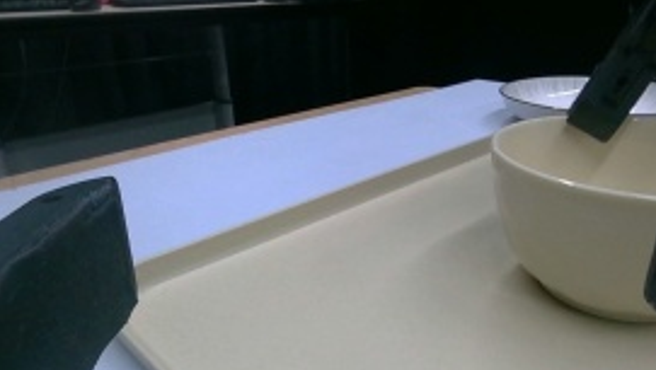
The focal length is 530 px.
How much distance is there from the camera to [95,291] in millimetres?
75

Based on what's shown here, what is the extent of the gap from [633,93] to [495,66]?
0.81 meters

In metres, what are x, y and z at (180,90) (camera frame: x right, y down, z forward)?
(-0.535, -0.341, 1.975)

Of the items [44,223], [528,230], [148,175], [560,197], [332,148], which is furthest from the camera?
[332,148]

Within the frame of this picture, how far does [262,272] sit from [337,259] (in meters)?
0.04

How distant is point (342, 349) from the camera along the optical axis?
0.664 feet

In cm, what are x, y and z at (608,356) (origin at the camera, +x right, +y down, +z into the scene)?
(10.7, 6.6, 19.0)

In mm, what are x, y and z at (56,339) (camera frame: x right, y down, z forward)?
(-34, 20, 66)

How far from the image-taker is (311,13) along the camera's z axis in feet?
4.53

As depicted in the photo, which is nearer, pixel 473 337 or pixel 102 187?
pixel 102 187

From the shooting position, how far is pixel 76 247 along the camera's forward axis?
0.07m

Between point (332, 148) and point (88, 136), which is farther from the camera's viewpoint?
point (88, 136)

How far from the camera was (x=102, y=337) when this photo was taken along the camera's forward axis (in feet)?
0.25

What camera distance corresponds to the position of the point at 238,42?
200.3 cm

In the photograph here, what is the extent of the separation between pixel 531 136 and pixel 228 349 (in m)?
0.18

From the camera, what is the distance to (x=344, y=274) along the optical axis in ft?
0.84

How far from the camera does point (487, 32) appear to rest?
1.02 m

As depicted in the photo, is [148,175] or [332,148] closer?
[148,175]

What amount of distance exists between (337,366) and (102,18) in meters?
1.07

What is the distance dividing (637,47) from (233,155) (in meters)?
0.31

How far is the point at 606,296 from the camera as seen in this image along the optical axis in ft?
0.65

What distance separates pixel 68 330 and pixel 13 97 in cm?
189.3

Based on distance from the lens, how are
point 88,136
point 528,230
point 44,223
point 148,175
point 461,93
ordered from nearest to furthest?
1. point 44,223
2. point 528,230
3. point 148,175
4. point 461,93
5. point 88,136
